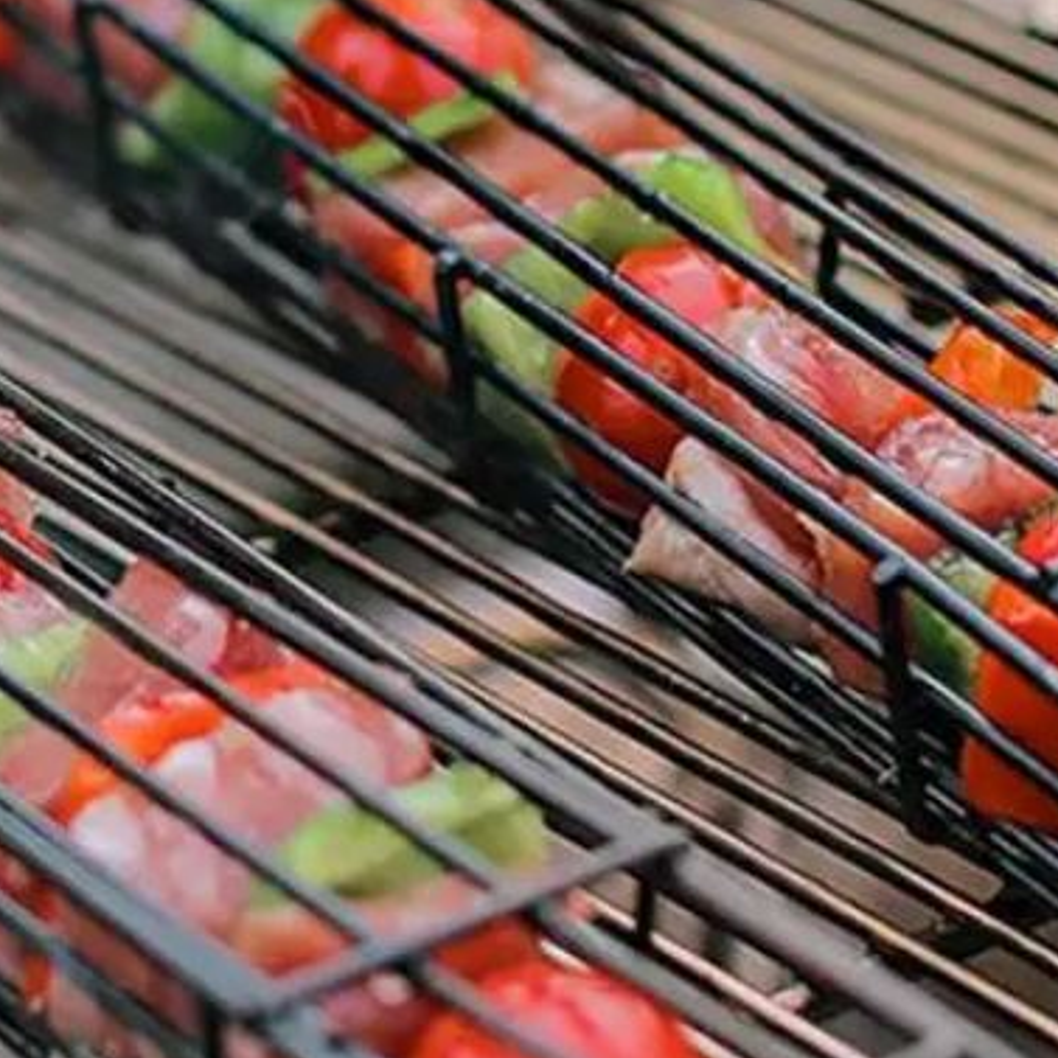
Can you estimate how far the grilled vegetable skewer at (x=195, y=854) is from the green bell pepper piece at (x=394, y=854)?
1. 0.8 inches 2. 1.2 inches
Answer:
1
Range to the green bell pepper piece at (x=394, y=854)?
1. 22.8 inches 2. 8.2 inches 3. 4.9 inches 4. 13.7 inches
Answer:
1
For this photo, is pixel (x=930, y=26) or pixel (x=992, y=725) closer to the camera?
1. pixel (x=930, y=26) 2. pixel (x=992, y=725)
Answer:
2
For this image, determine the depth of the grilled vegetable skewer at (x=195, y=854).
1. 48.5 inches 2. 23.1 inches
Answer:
2
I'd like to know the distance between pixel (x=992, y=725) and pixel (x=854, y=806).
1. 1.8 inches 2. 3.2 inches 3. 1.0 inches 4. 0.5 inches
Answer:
1
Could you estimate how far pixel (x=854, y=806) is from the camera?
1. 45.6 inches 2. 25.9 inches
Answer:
2
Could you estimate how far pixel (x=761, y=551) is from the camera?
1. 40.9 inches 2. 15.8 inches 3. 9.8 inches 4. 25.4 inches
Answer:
4
